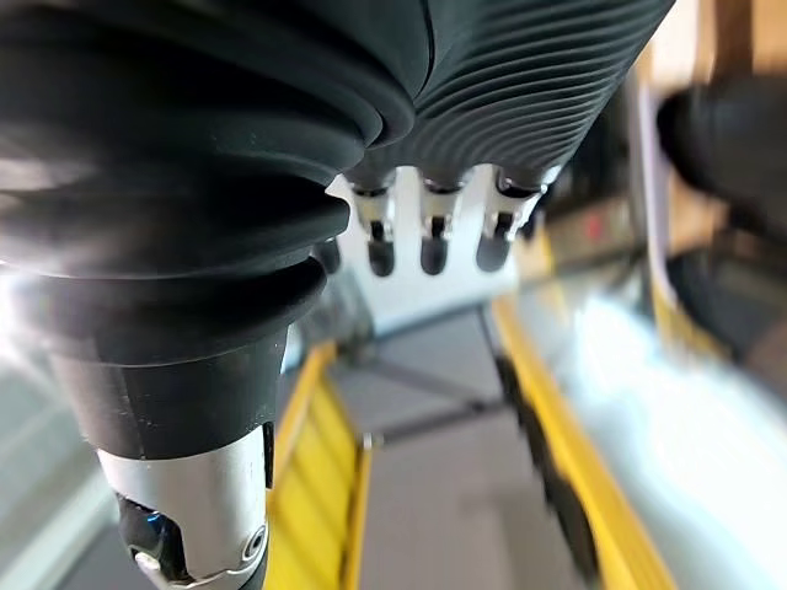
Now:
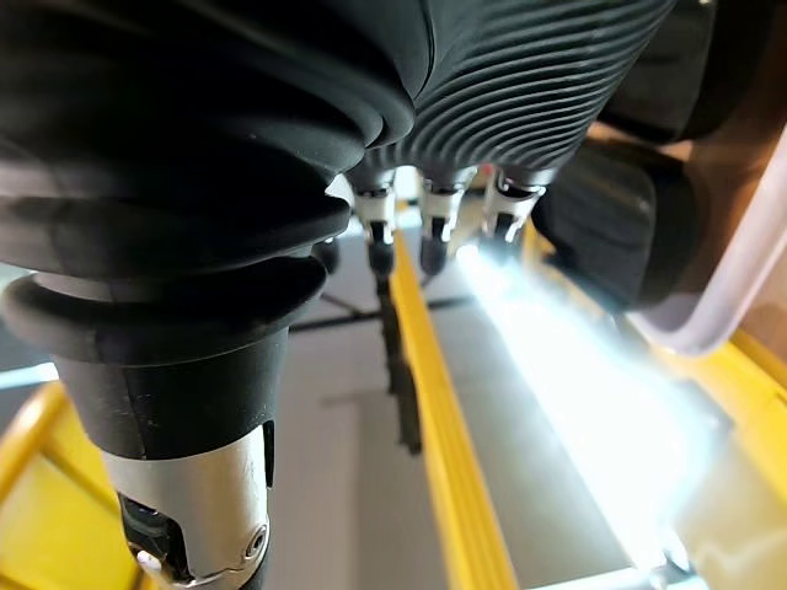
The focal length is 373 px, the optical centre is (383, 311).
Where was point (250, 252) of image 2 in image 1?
on the gripper
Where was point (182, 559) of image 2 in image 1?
on the gripper
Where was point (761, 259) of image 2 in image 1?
out of view
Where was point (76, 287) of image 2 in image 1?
on the gripper
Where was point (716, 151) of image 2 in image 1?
out of view
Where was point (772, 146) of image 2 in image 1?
out of view
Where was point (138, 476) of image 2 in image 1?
on the gripper
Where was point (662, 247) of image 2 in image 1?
out of view
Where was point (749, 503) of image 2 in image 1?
out of view
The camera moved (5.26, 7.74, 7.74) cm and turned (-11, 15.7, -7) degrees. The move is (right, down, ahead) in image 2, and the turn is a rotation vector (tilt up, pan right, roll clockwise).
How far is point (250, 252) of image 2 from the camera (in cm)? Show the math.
Same point in image 1: it moves with the camera, so can't triangulate
Depth ≈ 5.2 cm
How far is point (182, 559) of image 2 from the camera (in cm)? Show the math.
Same point in image 1: it moves with the camera, so can't triangulate
Depth ≈ 6.7 cm
